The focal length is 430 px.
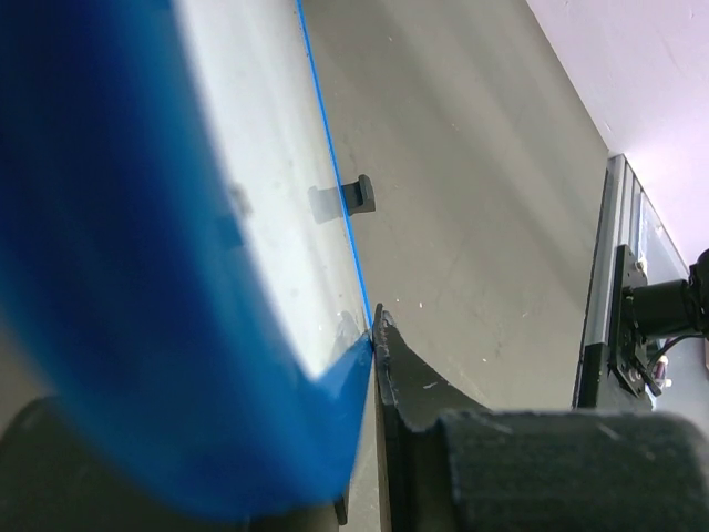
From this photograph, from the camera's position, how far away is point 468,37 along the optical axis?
16.80 inches

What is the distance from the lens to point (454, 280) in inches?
12.18

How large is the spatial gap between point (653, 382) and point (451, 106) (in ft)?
1.27

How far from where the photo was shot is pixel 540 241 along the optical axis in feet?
1.38

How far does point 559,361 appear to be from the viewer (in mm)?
386

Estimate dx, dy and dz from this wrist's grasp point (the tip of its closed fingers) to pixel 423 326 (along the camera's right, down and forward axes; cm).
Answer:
(3.9, 1.9, 12.6)

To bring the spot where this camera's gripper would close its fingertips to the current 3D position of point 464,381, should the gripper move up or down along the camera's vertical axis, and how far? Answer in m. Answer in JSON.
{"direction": "down", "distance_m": 0.058}

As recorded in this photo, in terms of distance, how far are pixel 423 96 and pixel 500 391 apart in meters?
0.23

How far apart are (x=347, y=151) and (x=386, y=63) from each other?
100 mm

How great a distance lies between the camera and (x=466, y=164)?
362mm

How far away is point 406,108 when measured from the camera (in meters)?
0.32

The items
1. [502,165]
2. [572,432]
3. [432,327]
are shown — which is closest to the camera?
[572,432]

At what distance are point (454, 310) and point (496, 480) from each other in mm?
274

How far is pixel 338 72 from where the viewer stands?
0.28 metres

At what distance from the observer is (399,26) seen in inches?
13.60

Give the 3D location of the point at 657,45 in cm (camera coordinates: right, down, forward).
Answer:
(39.2, -29.1, 56.4)

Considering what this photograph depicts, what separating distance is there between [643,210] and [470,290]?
0.52 metres

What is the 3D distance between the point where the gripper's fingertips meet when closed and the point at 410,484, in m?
0.09

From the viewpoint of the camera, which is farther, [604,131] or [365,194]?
[604,131]

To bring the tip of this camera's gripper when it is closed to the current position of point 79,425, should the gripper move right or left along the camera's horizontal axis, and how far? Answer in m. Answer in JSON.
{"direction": "left", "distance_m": 0.023}

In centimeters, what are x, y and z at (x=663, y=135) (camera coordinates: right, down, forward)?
(45.2, -19.5, 63.8)

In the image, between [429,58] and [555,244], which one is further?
[555,244]

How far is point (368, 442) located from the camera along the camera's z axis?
0.741 ft

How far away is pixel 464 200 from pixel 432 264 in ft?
0.26

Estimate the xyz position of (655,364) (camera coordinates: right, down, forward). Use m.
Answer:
(0.350, 0.115, 0.507)

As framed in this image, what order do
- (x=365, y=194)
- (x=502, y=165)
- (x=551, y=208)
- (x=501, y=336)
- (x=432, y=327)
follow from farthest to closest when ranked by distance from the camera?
1. (x=551, y=208)
2. (x=502, y=165)
3. (x=501, y=336)
4. (x=432, y=327)
5. (x=365, y=194)

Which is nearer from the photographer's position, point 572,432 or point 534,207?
point 572,432
